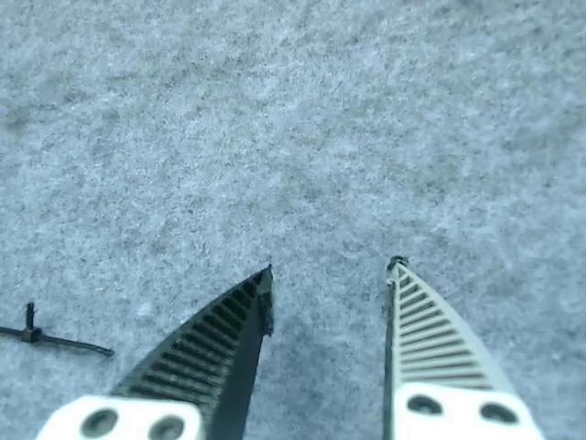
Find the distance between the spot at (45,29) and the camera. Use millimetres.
180 millimetres
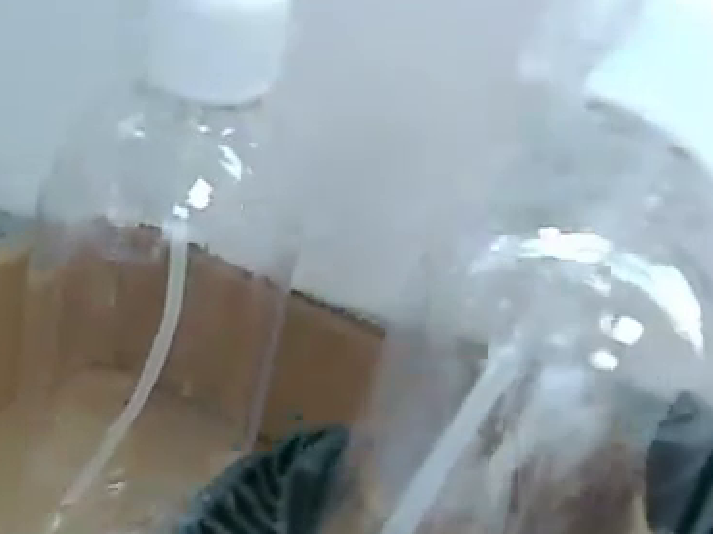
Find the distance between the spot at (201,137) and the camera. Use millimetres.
144 millimetres
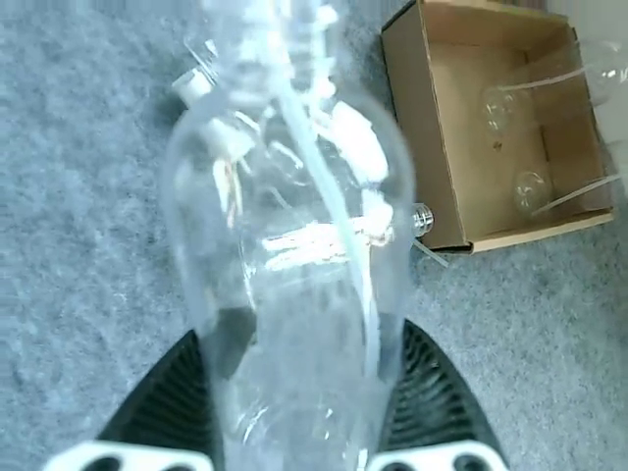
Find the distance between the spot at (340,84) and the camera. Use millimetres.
255 millimetres
